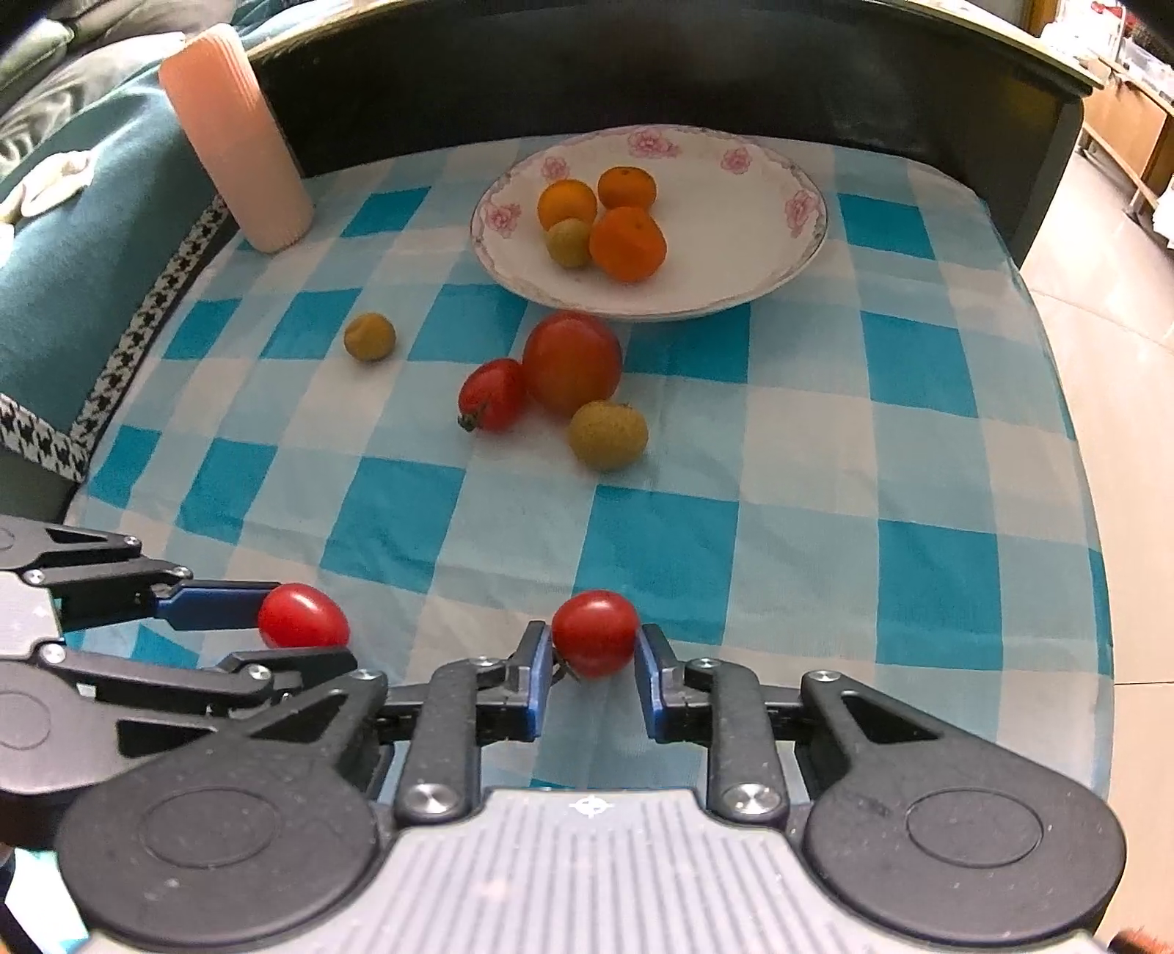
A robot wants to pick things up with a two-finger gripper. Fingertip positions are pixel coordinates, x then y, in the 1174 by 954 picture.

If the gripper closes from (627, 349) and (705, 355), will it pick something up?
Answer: No

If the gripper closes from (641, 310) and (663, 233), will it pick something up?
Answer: Yes

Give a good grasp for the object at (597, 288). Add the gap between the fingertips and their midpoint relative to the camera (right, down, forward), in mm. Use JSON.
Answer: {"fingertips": [[660, 382], [671, 324]], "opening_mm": 34, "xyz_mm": [33, -69, 227]}

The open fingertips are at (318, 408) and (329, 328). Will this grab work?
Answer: No

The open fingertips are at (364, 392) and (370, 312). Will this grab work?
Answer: Yes

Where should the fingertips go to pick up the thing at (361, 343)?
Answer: [[327, 358], [429, 329]]

